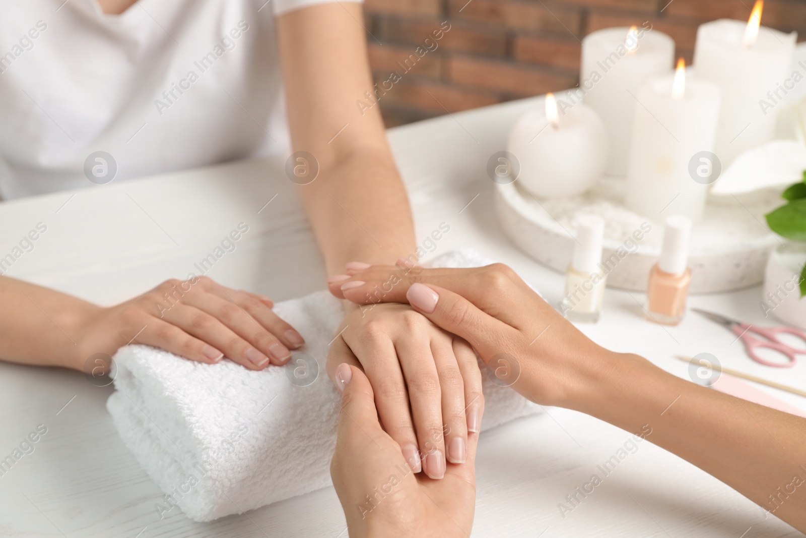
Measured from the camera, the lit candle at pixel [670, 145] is 99.6cm away.
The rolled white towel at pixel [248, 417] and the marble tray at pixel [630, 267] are 38.6cm apart.
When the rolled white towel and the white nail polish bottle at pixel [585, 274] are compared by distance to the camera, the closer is the rolled white towel.
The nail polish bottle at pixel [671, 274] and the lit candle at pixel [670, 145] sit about 12.9cm from each other.
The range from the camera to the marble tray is 98.7cm.
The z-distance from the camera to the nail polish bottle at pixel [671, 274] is 94.3cm.
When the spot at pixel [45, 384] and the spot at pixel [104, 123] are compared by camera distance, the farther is the spot at pixel [104, 123].
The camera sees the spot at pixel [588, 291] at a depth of 95.2cm.
